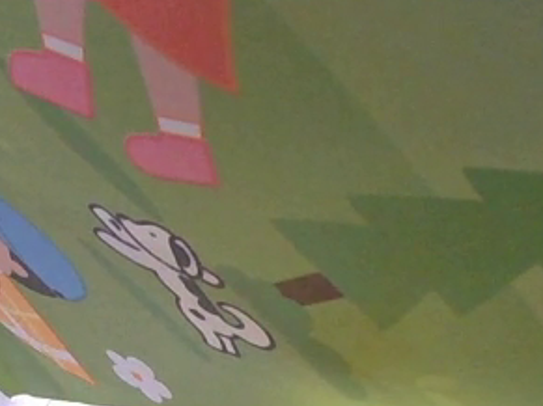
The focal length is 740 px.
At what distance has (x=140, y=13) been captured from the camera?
5.5 centimetres

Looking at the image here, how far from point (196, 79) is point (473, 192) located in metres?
0.02

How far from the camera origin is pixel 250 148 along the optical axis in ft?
0.20

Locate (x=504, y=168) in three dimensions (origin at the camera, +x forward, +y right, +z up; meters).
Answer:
(0.050, 0.015, 0.002)

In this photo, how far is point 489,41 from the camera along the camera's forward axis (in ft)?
0.14

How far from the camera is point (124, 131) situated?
0.225 feet

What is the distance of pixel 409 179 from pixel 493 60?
1.3 cm

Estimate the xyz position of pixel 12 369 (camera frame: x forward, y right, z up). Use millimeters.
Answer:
(171, -63, -41)

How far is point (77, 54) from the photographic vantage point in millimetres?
63

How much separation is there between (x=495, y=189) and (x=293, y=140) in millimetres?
15

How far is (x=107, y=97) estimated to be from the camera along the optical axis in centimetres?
6.6

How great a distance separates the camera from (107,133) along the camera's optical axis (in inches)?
2.77

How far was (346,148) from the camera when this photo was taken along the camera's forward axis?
5.6 cm

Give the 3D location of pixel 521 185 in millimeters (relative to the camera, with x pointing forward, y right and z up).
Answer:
(51, 16, 1)

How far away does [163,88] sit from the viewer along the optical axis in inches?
2.39
